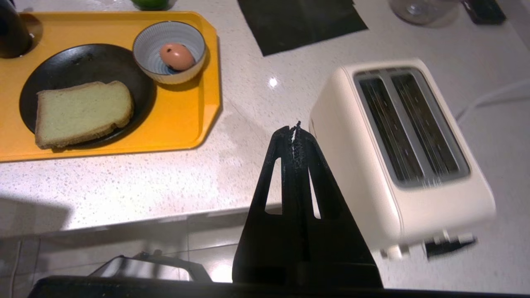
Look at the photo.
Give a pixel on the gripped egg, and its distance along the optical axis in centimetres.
I can't tell, because I don't see any gripped egg.
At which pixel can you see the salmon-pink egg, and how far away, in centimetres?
(177, 56), 44.0 cm
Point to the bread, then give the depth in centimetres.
(83, 112), 40.9 cm
